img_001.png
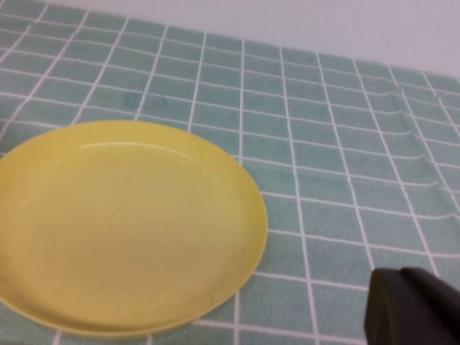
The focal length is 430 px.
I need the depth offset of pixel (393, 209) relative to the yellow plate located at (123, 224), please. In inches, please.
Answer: Looks like 2.4 in.
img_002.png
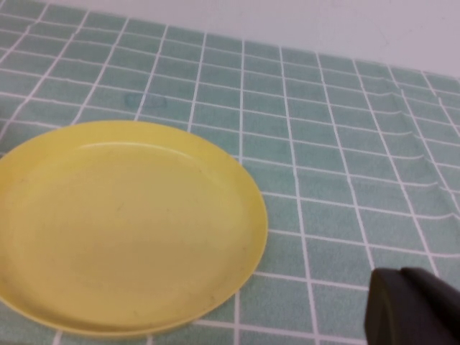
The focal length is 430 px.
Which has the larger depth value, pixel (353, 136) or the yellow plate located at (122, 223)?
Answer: Pixel (353, 136) is the farther one.
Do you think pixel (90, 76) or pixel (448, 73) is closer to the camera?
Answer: Pixel (90, 76) is nearer the lens.
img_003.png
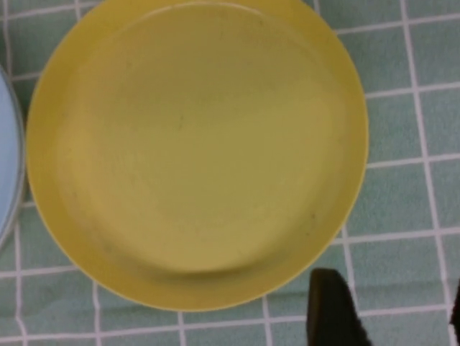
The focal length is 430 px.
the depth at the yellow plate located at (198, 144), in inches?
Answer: Depth: 10.6 in.
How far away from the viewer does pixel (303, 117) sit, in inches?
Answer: Looks like 10.4 in.
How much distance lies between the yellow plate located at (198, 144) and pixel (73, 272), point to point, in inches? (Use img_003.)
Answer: About 4.5 in.
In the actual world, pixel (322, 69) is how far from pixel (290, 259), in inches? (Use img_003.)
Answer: Straight line: 4.5 in.
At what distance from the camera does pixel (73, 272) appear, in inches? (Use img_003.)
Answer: Around 10.9 in.
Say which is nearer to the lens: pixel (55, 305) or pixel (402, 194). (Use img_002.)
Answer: Pixel (55, 305), I think.
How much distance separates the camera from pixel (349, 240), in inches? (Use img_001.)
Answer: 12.9 in.
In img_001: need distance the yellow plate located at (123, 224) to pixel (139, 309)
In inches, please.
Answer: 2.7 in or so.
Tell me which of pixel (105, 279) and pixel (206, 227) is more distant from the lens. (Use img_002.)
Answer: My answer is pixel (206, 227).
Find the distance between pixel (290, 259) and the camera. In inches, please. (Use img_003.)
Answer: Estimated at 9.7 in.
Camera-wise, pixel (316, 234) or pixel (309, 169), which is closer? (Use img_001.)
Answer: Pixel (316, 234), it seems.
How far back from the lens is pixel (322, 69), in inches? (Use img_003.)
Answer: Around 10.3 in.
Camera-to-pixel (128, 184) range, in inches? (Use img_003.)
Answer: Roughly 10.7 in from the viewpoint.
